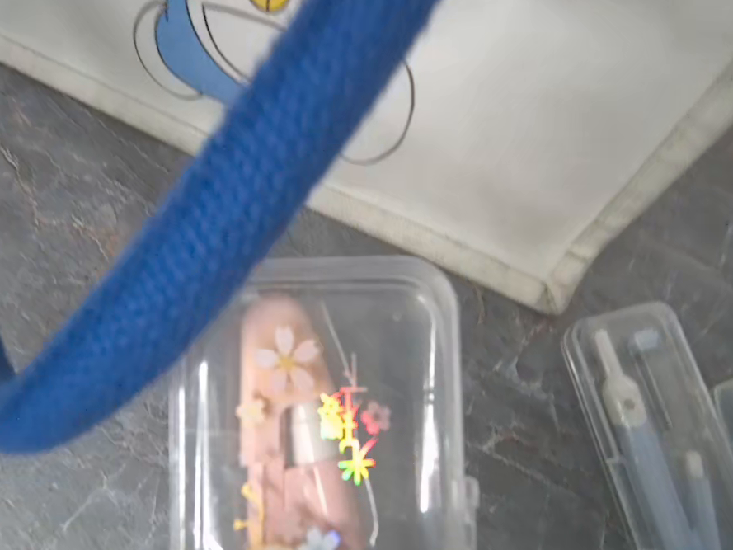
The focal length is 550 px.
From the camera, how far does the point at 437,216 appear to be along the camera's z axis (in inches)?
9.65

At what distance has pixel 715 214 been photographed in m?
0.284

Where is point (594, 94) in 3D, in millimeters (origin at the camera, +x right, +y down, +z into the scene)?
(69, -51, 187)

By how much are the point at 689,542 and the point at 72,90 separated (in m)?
0.327

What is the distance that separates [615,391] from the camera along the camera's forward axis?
237 mm

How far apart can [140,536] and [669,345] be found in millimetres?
231

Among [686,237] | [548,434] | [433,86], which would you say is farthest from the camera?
[686,237]

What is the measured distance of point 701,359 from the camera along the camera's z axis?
25.6 centimetres

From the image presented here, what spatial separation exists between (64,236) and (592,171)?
0.741 ft

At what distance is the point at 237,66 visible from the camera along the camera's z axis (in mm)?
227

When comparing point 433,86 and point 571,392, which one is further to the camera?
point 571,392

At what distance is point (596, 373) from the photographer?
243 millimetres

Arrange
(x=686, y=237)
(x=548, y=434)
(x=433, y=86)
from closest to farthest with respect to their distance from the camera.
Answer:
(x=433, y=86) < (x=548, y=434) < (x=686, y=237)

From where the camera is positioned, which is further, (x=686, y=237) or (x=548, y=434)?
(x=686, y=237)

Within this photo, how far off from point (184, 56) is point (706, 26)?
7.08 inches

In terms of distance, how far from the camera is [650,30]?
16.8cm

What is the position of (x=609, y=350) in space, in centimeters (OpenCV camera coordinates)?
(10.0, 3.1, 24.4)

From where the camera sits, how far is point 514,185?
22.3 centimetres

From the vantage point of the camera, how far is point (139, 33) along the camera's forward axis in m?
0.234

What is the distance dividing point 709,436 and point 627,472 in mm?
34

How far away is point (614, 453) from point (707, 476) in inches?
1.33

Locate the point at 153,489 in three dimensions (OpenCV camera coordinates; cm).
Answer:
(-8.8, 8.3, 21.7)
